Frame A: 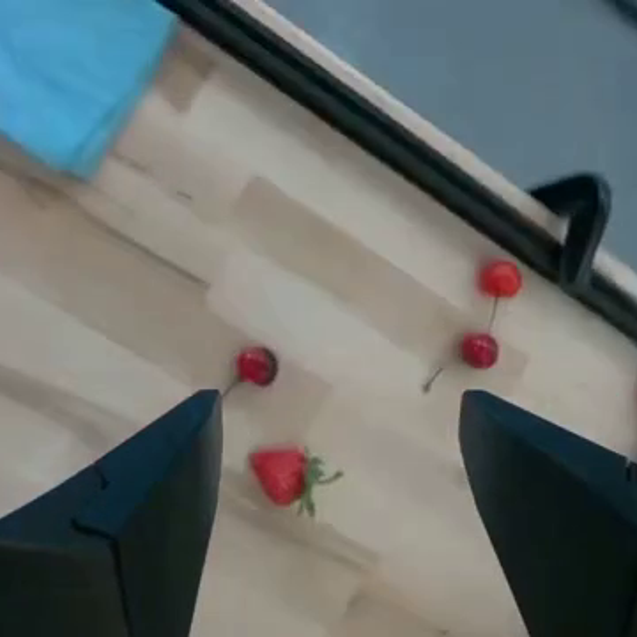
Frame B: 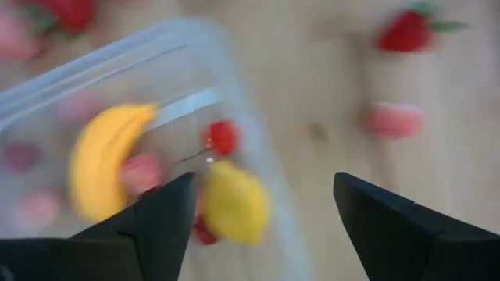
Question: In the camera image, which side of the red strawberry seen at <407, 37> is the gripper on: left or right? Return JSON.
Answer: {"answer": "left"}

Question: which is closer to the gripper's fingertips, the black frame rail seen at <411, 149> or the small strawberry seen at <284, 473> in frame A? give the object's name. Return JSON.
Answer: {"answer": "small strawberry"}

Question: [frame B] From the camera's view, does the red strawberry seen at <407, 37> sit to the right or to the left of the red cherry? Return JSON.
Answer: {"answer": "right"}

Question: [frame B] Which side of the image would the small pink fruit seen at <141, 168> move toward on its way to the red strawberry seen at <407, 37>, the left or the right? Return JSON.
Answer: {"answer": "right"}

